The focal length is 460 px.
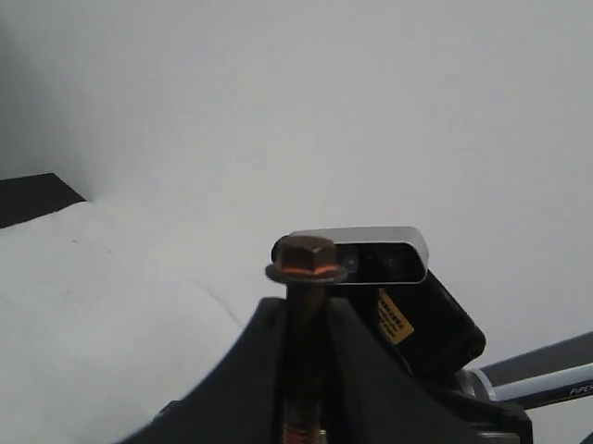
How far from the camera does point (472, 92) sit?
0.547 m

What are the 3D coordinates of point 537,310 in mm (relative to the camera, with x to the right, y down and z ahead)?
(314, 142, 603)

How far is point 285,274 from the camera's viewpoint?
10.6cm

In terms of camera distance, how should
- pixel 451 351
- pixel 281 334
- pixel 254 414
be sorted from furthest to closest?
1. pixel 451 351
2. pixel 281 334
3. pixel 254 414

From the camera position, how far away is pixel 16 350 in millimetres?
429

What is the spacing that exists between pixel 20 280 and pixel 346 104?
1.400 ft

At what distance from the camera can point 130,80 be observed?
2.078 feet

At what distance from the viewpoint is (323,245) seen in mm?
109

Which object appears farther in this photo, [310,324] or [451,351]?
[451,351]

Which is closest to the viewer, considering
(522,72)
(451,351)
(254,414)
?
(254,414)

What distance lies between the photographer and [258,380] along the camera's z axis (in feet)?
0.257

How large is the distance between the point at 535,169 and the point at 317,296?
535 mm

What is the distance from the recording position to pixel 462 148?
568 millimetres

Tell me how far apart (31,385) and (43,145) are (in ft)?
1.296

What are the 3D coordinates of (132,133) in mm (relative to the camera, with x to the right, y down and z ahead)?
(-234, -98, 654)

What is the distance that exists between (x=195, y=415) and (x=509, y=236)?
590 mm

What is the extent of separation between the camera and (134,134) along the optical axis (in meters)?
0.654

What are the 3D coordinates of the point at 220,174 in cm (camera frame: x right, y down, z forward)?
(-10.9, -3.9, 64.8)

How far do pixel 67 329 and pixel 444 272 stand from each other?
0.459 m

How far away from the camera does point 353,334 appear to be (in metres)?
0.095

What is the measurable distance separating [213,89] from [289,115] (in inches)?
4.29

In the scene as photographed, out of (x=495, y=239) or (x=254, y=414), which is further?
(x=495, y=239)
